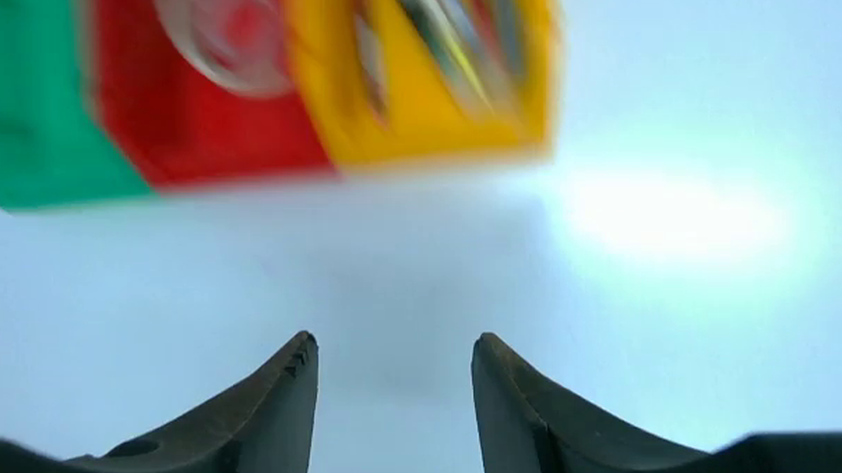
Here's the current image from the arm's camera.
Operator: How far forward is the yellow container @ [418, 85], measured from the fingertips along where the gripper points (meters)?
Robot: 0.211 m
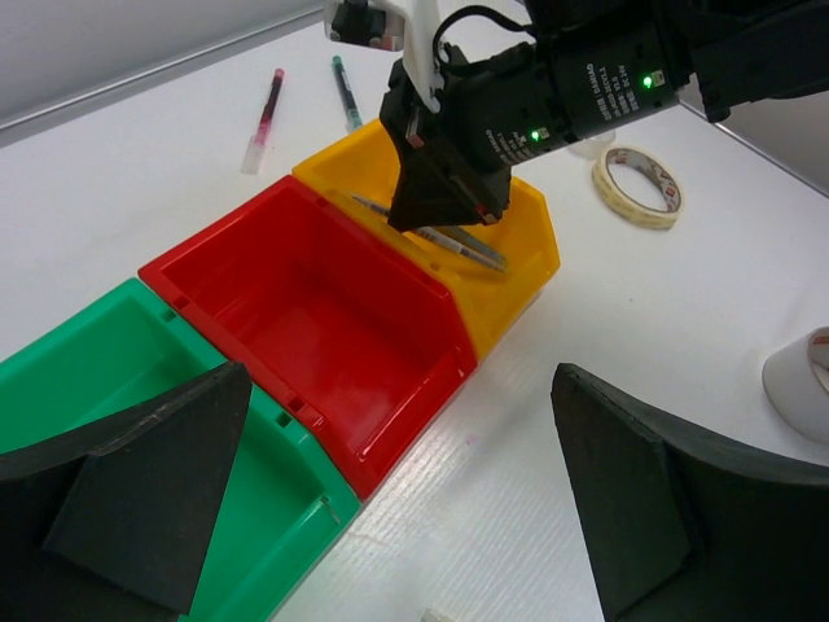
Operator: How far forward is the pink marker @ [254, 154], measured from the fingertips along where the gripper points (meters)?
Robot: 0.316 m
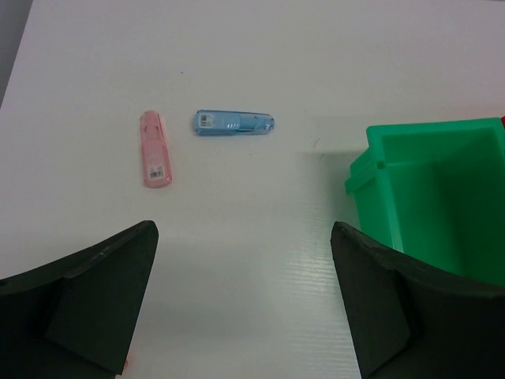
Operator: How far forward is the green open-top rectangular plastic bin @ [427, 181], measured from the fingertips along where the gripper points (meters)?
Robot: 0.131 m
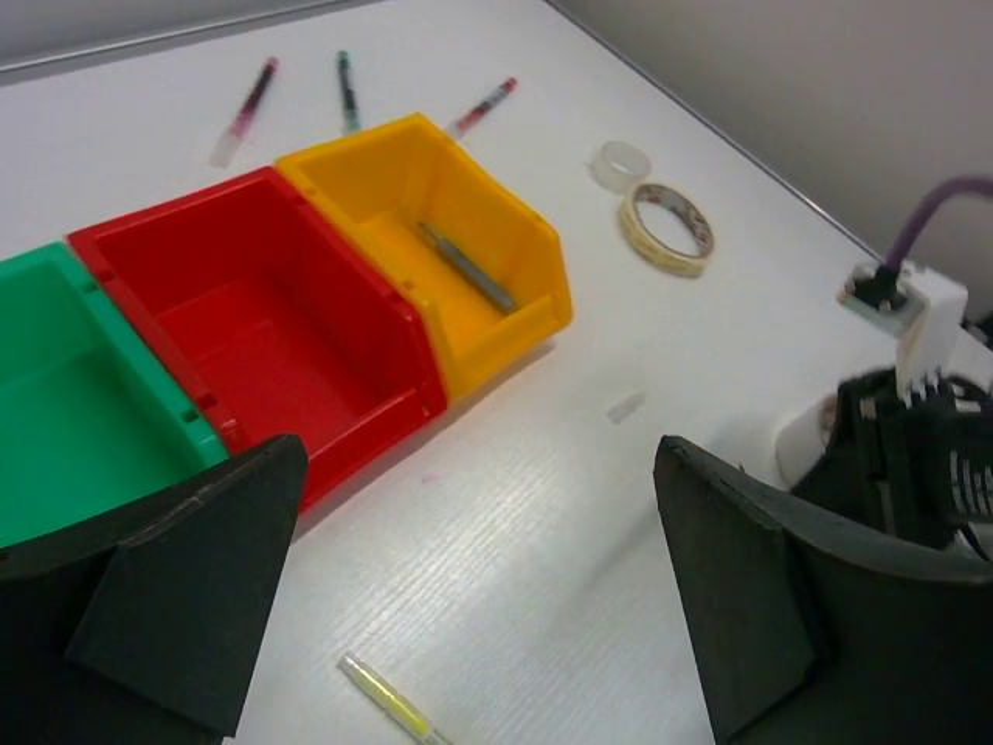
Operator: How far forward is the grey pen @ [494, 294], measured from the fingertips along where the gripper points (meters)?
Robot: 0.249 m
